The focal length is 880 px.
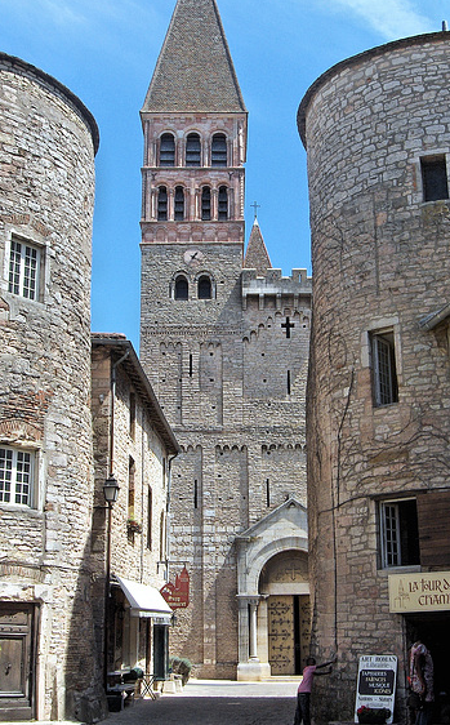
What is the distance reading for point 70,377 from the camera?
15496 millimetres

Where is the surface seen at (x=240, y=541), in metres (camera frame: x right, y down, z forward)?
(0.61, 7.06, 34.77)

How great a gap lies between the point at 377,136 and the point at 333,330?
3.39 metres

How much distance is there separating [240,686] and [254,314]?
1627 centimetres

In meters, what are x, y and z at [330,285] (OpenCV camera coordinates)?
(1.85, -1.34, 15.39)

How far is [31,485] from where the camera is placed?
1414 cm

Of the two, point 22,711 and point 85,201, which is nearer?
point 22,711

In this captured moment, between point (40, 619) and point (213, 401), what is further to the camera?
point (213, 401)

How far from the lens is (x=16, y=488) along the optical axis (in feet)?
45.4

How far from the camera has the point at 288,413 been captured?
123ft

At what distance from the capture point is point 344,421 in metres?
14.5

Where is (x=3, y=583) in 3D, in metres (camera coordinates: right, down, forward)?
(-3.30, 3.29, 13.07)

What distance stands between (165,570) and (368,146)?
60.8 ft

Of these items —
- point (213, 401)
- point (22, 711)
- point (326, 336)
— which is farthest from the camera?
point (213, 401)

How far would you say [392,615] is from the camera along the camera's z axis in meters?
12.9

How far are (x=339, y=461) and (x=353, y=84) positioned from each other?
662cm

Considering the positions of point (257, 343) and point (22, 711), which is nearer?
point (22, 711)

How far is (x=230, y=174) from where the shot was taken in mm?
41607

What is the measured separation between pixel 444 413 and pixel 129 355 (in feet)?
21.8

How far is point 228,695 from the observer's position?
23377 millimetres

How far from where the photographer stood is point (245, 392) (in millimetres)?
37841

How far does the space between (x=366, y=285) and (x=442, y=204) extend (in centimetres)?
178

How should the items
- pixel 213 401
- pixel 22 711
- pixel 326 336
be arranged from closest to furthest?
1. pixel 22 711
2. pixel 326 336
3. pixel 213 401
